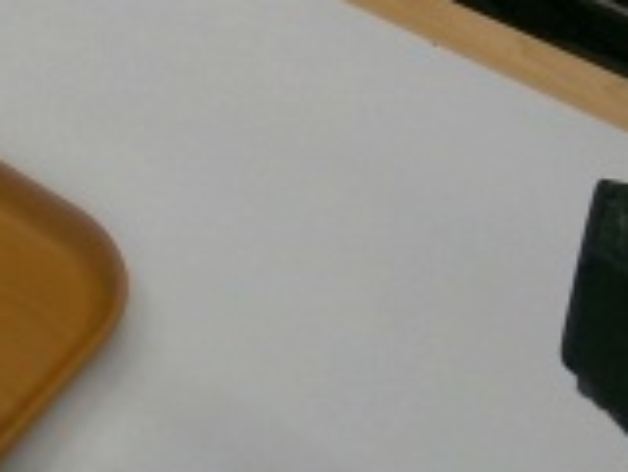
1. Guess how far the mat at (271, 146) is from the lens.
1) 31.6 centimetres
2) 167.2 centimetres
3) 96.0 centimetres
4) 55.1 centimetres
1) 31.6 centimetres
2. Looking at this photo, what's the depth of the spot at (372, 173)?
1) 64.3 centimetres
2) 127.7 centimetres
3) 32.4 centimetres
3) 32.4 centimetres
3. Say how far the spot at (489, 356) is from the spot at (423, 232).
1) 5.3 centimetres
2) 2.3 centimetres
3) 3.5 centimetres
1) 5.3 centimetres
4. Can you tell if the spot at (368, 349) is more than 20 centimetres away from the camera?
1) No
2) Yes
2) Yes
